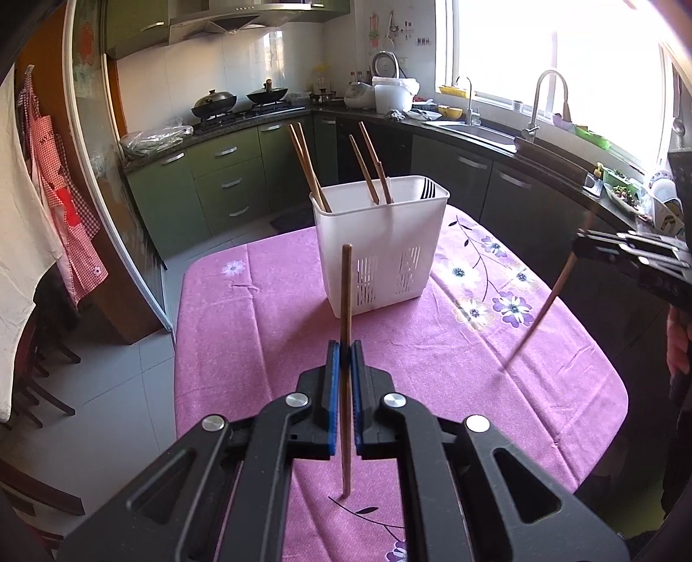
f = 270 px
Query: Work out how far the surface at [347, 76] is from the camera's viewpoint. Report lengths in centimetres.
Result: 163.1
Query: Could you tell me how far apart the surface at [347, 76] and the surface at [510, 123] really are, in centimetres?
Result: 131.1
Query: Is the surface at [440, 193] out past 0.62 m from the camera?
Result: no
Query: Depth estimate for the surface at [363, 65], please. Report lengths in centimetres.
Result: 148.2
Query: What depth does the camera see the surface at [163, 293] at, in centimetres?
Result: 135.5
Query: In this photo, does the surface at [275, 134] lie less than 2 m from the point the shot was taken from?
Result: yes
